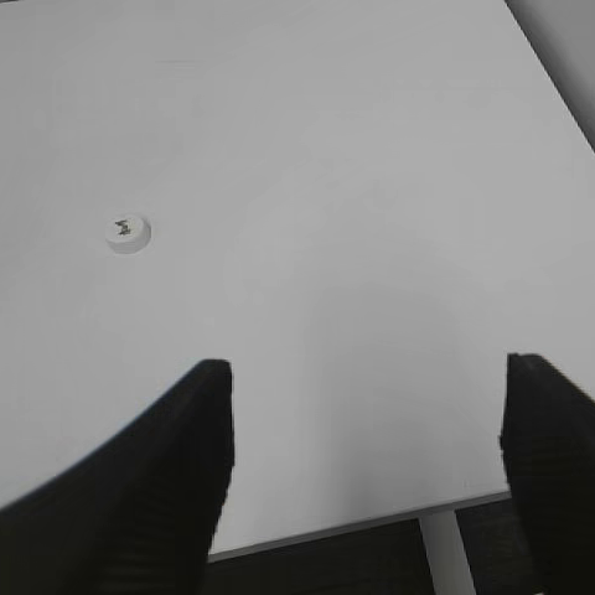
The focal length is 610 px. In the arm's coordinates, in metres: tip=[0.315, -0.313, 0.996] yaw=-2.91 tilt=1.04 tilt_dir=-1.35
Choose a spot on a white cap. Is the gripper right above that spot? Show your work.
White cap: at (129, 234)
Spot straight below the gripper: (359, 585)
Gap right in the image ≈ -0.160 m
Gap up in the image ≈ 0.226 m
Image right, in the arm's axes = (cos(yaw), sin(yaw)) = (cos(-2.91), sin(-2.91)) = (-0.973, -0.230)
Image up, in the arm's axes = (-sin(yaw), cos(yaw)) = (0.230, -0.973)
Move = gap right * image right + gap up * image up = -0.160 * (-0.973, -0.230) + 0.226 * (0.230, -0.973) = (0.208, -0.183) m
Goal = tip + move = (0.315, -0.313) + (0.208, -0.183) = (0.523, -0.496) m
Distance to move = sqrt(0.208^2 + (-0.183)^2) = 0.277 m
Lined up (within 0.02 m)? 0.277 >= 0.02, so no
